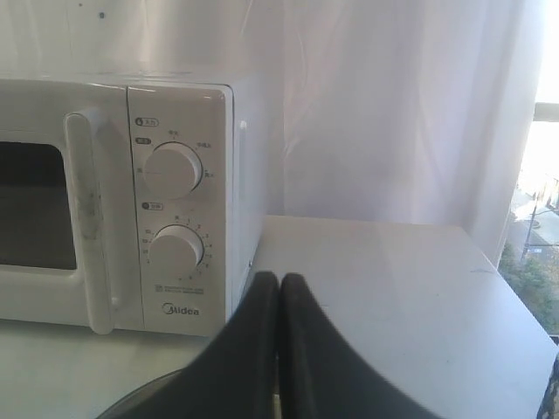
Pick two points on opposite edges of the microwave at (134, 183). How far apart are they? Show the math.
Physical size ≈ 22.3 cm
Opposite edges: (134, 78), (134, 329)
Size in pixels = 329 - 78 = 251 px
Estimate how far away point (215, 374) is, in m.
0.070
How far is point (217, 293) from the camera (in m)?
0.379
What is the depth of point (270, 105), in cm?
66.7
